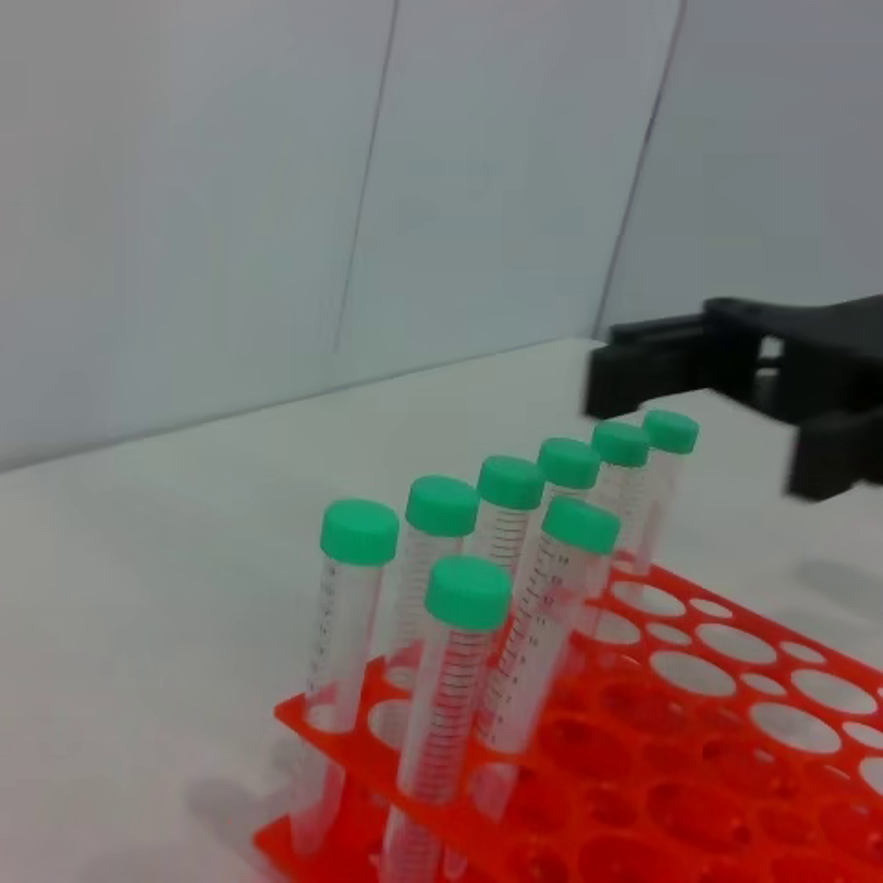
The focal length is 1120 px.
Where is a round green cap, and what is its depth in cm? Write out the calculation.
Position in the image: (470, 589)
Endpoints: (430, 584), (511, 602)
Size in the image = sqrt((511 - 430)**2 + (602 - 584)**2) = 83 px
Real size ~ 2.0 cm
Distance from the camera = focal length * real size / size in the image = 1120 * 2.0 / 83 = 27.0 cm
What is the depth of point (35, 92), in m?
0.51
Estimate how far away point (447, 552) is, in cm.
32.7
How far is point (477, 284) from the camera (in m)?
0.85
